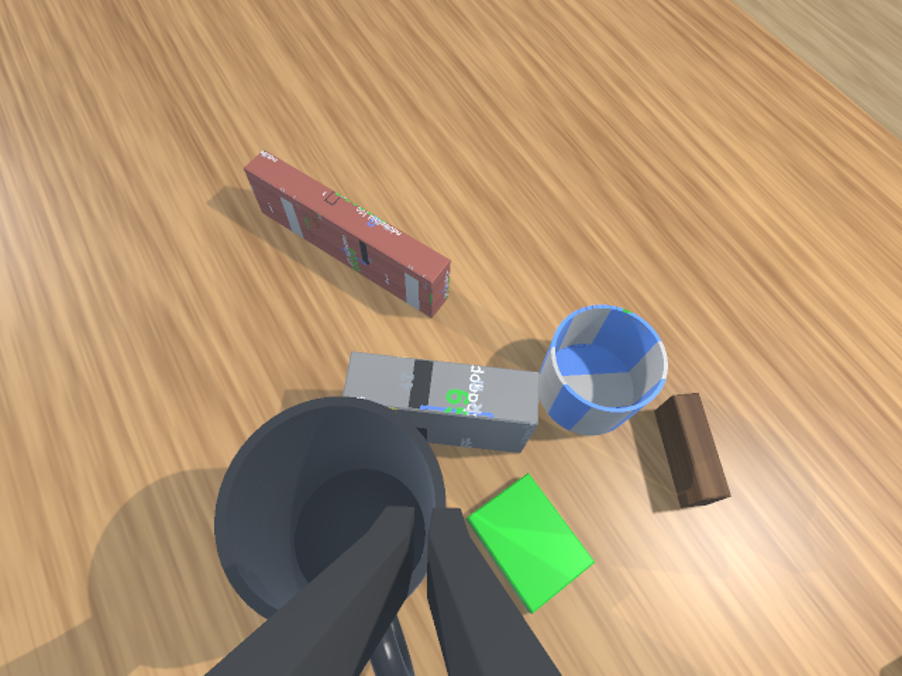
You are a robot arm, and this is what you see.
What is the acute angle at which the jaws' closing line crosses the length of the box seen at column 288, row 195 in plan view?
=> 32°
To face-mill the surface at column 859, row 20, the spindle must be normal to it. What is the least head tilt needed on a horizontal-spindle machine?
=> 0°
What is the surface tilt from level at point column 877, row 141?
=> 0°
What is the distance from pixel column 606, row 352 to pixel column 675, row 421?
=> 5 cm
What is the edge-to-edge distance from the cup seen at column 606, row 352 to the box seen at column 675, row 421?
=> 1 cm
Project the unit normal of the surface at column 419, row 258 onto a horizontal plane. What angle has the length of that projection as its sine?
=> 0°
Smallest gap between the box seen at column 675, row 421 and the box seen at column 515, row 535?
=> 6 cm
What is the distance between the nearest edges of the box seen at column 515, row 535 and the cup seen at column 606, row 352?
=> 3 cm
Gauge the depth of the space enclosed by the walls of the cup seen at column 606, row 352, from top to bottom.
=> 4 cm
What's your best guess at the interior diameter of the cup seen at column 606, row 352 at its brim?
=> 5 cm
